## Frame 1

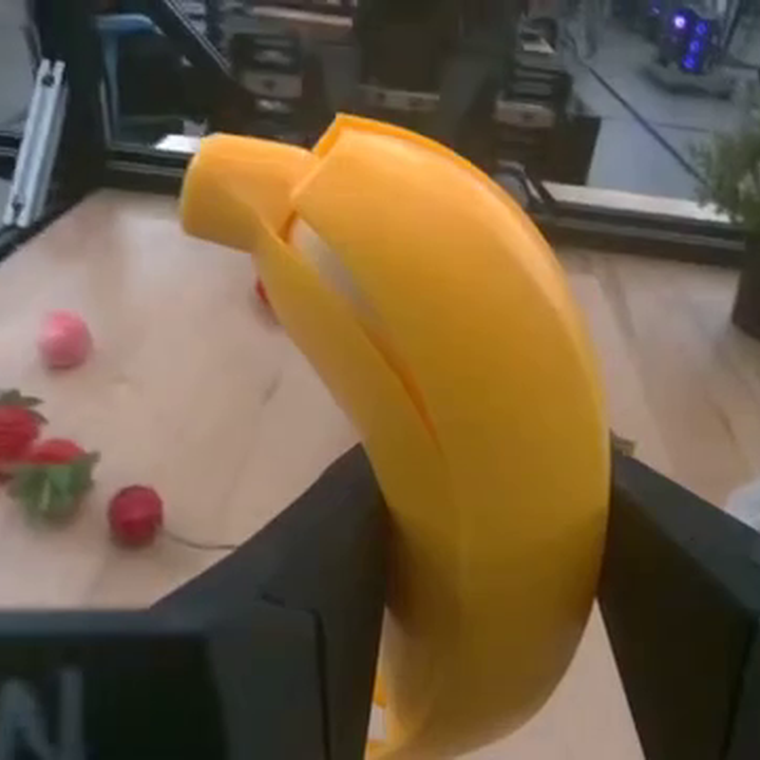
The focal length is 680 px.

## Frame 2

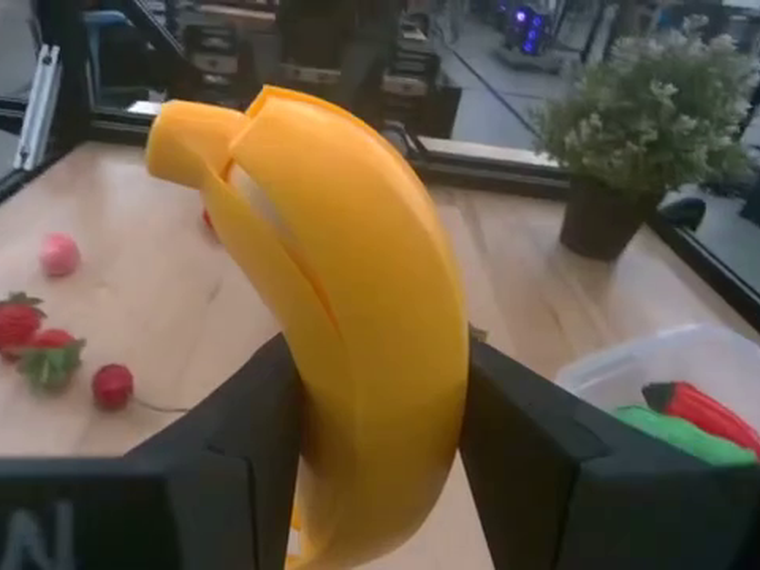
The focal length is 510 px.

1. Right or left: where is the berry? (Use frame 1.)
Left
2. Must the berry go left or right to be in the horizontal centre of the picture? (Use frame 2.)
Right
